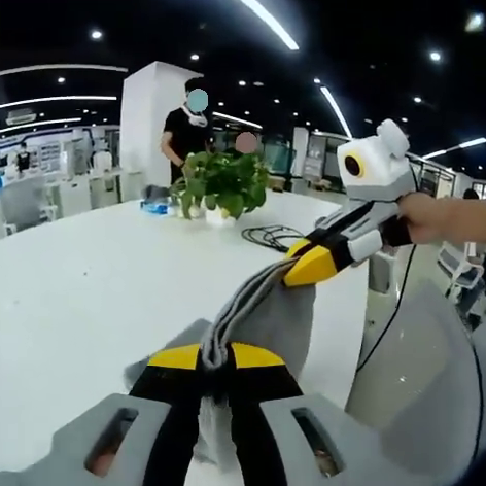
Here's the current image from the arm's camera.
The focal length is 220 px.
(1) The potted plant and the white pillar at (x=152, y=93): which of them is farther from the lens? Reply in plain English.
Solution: Probably the white pillar.
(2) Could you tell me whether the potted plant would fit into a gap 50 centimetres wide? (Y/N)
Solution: Y
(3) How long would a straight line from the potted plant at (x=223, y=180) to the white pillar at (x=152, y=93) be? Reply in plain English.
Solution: I'd say 305 centimetres.
